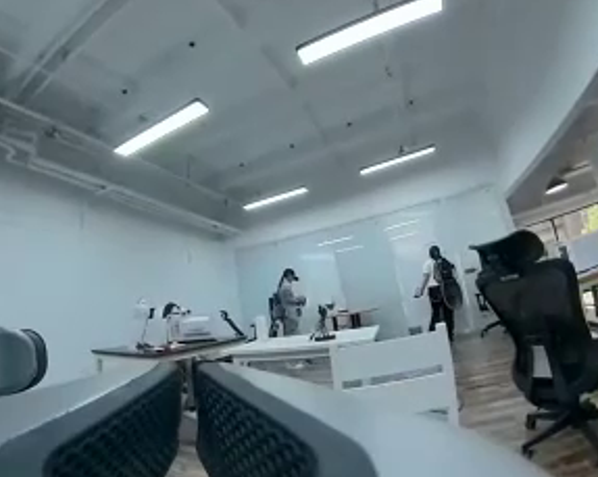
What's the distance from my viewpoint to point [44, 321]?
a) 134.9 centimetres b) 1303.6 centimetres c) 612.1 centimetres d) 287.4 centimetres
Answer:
d
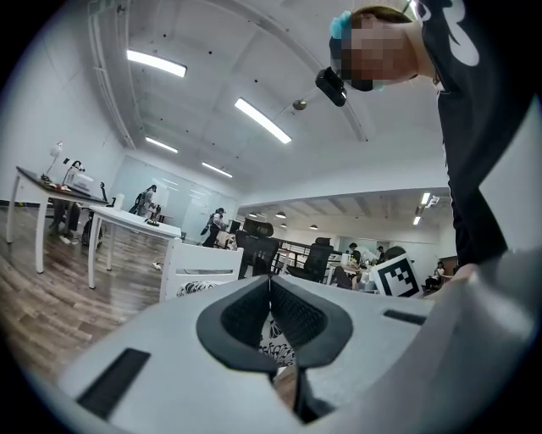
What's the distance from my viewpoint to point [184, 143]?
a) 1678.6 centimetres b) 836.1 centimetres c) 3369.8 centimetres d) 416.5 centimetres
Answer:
d
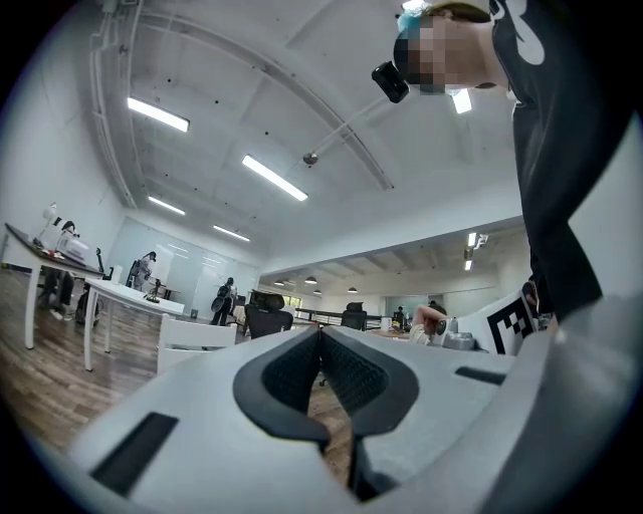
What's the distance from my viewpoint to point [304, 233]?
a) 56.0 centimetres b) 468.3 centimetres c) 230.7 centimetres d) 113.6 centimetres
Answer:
b
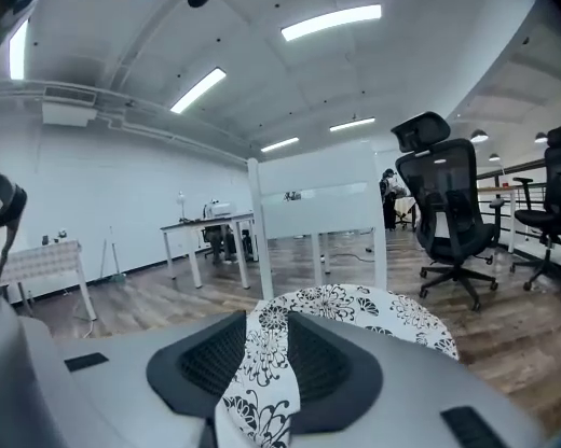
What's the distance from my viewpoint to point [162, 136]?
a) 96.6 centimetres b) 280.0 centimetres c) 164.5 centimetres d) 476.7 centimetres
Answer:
b
